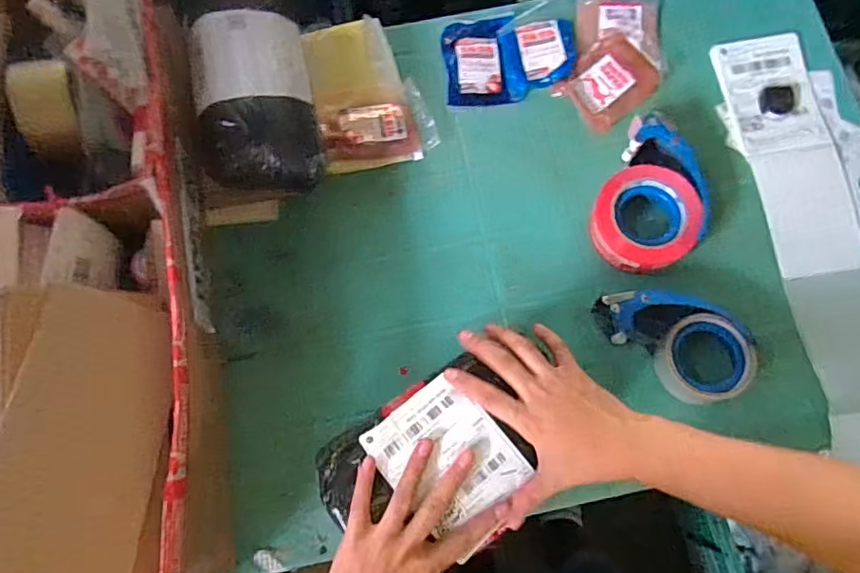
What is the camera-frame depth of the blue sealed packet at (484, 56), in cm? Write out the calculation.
Opposite edges: (476, 21), (489, 106)
True span across the view ≈ 10.7 cm
Apparent span = √((489 - 476)² + (106 - 21)²) = 86 px
Focal length ≈ 560 px
Distance = focal length · true span / apparent span = 560 · 10.7 / 86 = 69.7 cm
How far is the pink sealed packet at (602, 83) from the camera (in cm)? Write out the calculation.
Opposite edges: (580, 116), (643, 53)
True span across the view ≈ 10.8 cm
Apparent span = √((643 - 580)² + (116 - 53)²) = 89 px
Distance = focal length · true span / apparent span = 560 · 10.8 / 89 = 68.0 cm
